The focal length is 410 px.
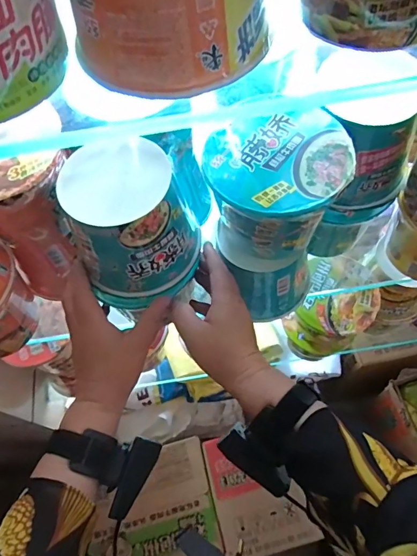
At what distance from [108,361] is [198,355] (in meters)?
0.09

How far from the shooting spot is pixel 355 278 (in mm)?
646

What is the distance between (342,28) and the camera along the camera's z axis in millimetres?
257

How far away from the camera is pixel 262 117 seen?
1.288ft

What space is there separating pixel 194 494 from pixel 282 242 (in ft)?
2.18

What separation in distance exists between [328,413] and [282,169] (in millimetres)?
211

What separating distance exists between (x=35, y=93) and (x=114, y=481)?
0.32 meters

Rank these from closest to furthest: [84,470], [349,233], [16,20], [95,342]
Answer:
[16,20]
[84,470]
[95,342]
[349,233]

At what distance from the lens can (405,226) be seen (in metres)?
0.48

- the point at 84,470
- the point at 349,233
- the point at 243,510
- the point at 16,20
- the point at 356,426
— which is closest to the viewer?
the point at 16,20

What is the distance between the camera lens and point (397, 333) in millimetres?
912

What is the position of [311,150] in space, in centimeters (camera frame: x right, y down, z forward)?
(9.2, -11.3, 36.7)

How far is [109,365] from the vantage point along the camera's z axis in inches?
15.56

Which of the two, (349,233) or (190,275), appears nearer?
(190,275)

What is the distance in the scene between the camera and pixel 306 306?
2.114 ft

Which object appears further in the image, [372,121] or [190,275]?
[190,275]

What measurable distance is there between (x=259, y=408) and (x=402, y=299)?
1.394 feet

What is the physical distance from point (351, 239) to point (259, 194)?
242 mm

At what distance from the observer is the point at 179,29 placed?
228 millimetres

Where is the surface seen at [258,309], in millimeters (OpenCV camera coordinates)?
(62, 39, 510)

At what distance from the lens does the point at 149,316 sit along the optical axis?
16.39 inches

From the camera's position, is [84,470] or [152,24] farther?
[84,470]

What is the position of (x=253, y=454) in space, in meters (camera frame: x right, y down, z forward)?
(0.042, 0.163, 0.380)
